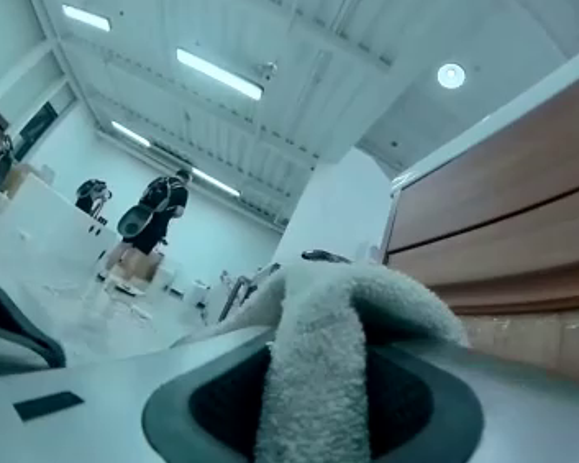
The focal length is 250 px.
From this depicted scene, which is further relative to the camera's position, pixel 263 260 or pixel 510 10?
pixel 263 260

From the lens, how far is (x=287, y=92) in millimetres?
2825

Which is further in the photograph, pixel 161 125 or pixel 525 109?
pixel 161 125

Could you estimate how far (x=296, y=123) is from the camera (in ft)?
10.837

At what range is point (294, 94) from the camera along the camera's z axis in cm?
281.3

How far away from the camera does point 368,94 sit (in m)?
2.215

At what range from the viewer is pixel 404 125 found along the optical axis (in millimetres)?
5555

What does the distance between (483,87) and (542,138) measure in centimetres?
599.8

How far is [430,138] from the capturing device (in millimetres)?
5547

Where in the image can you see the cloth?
(315, 411)

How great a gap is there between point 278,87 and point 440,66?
3.596m

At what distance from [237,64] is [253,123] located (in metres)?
1.043

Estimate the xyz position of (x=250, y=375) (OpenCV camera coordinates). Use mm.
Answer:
(-16, 55, 90)

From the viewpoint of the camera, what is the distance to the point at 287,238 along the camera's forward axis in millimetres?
3145

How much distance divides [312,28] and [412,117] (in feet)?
14.821

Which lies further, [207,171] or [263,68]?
[207,171]

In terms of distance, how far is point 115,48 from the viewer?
10.315 feet

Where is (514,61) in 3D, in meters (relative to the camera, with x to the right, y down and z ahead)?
(4.208, -3.112, 2.897)
